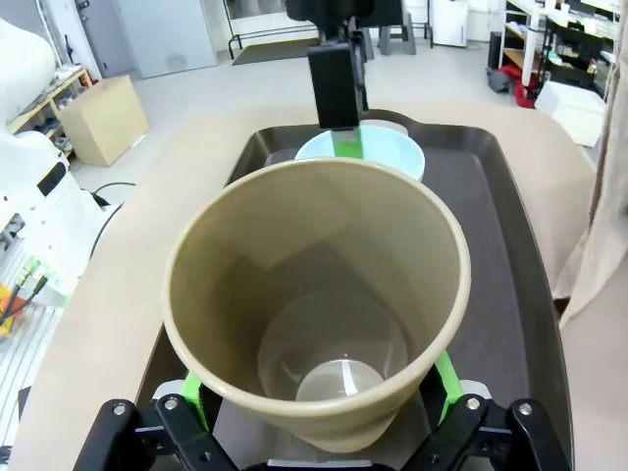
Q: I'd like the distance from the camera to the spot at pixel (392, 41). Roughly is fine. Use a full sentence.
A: The spot at pixel (392, 41) has a depth from the camera of 2.9 meters.
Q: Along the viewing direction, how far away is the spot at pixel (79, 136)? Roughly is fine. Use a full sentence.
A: Seen from the camera, the spot at pixel (79, 136) lies at a depth of 2.1 meters.
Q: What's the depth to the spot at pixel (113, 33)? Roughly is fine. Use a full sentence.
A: The spot at pixel (113, 33) has a depth from the camera of 3.4 meters.
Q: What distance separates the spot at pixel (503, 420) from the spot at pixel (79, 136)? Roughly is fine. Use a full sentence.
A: As the crow flies, the spot at pixel (503, 420) to the spot at pixel (79, 136) is 2.8 meters.
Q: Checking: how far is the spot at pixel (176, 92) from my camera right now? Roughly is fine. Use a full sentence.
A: The camera sees the spot at pixel (176, 92) at a depth of 2.9 meters.
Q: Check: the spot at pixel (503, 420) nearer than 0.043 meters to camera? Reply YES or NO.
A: NO
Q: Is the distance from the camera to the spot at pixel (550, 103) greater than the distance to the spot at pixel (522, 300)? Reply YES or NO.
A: YES
